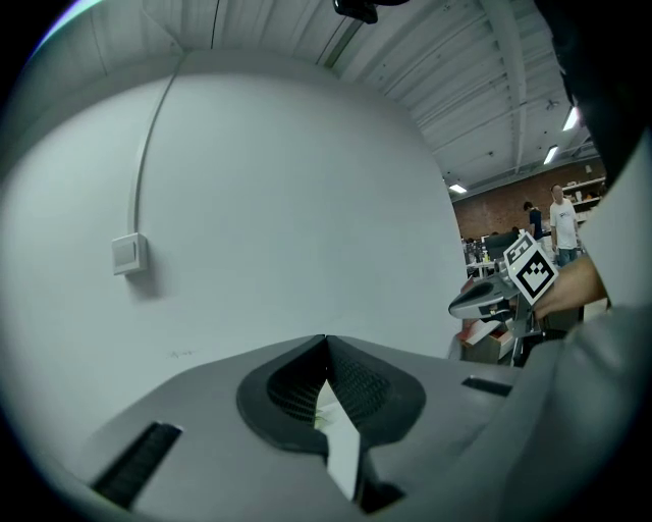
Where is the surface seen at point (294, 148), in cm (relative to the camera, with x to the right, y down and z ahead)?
(-11.5, -42.3, 49.3)

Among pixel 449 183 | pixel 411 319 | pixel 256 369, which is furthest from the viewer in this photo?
pixel 449 183

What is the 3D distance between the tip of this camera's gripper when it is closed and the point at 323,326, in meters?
0.392

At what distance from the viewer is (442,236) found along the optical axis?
971 mm

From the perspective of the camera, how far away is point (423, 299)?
747 millimetres

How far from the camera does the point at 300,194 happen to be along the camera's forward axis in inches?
19.06

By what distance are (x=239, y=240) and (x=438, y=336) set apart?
1204 millimetres

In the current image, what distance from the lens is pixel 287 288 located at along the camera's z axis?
434 millimetres

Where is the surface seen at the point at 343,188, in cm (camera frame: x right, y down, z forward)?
(7.1, -29.1, 57.4)

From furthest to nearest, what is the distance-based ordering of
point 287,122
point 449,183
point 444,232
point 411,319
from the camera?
point 449,183 → point 444,232 → point 411,319 → point 287,122

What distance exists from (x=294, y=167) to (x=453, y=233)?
138.4cm

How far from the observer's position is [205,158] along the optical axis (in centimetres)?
34.6

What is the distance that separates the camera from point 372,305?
1.871ft

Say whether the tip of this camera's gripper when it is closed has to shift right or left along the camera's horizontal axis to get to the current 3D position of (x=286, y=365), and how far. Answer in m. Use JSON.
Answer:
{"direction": "left", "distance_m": 0.028}

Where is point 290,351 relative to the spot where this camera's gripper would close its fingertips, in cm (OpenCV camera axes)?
(-2.9, 0.1, -2.7)

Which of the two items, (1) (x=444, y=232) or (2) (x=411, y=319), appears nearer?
(2) (x=411, y=319)

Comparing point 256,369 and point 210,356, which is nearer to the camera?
point 256,369

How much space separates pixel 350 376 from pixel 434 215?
4.002ft

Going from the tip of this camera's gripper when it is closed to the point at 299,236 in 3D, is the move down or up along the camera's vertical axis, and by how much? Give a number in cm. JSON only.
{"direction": "up", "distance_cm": 13.2}

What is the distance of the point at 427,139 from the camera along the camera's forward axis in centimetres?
180.0

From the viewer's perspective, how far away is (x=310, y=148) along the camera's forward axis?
0.524 metres

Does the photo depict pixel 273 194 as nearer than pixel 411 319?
Yes

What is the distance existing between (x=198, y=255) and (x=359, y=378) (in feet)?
1.452

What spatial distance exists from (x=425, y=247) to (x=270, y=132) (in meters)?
0.957

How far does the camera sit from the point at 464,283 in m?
1.134

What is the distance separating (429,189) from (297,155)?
1026 mm

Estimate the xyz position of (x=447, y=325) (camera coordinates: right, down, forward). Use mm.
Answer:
(886, 470, 896)
